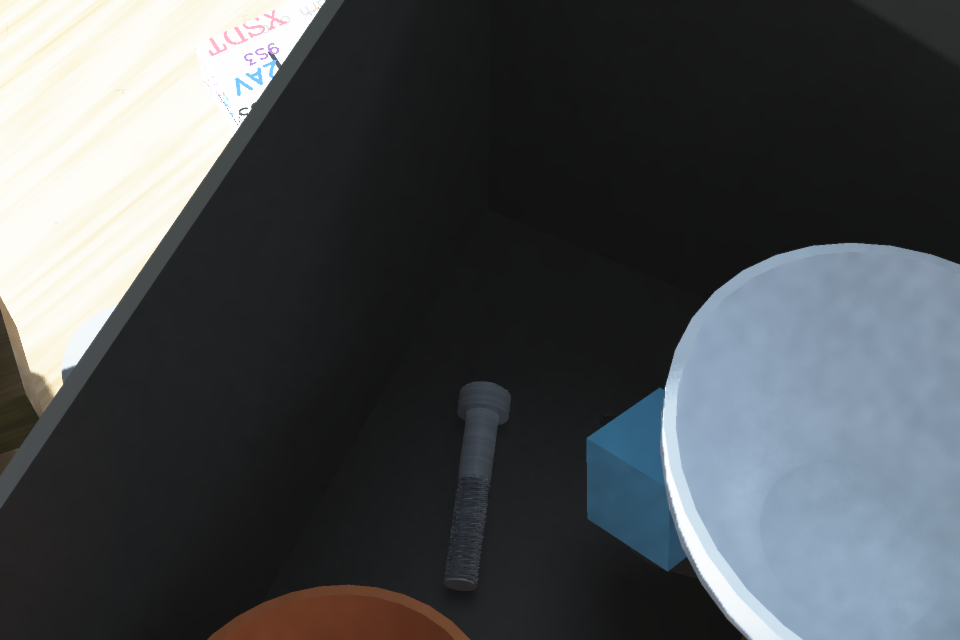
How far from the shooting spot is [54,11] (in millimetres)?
673

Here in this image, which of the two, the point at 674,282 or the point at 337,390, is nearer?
the point at 337,390

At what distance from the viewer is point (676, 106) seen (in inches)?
20.20

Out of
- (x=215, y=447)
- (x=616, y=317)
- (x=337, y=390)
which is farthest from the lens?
(x=616, y=317)

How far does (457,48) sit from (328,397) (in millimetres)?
121

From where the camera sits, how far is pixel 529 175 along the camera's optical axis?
587 mm

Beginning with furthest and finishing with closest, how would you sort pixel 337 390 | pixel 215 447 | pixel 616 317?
pixel 616 317
pixel 337 390
pixel 215 447

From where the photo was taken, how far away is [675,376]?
15.06 inches

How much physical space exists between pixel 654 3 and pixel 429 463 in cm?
18.8

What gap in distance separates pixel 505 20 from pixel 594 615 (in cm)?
20.3

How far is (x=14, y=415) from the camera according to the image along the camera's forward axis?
522mm

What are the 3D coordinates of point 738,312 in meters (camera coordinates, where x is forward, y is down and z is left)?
(0.411, -0.002, -0.067)

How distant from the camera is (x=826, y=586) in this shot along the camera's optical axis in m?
0.411

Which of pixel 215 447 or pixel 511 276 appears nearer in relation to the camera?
pixel 215 447

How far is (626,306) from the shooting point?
1.971ft

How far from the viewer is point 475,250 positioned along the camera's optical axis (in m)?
0.612

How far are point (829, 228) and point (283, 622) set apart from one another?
22.7cm

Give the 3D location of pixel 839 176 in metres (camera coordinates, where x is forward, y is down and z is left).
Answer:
(0.504, -0.046, -0.114)

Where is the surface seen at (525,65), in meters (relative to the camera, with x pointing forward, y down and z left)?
(0.532, -0.085, -0.015)

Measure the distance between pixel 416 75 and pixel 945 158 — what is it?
0.160m

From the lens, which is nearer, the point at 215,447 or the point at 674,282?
the point at 215,447

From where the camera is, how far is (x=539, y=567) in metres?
0.551

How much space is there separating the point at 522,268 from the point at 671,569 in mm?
192
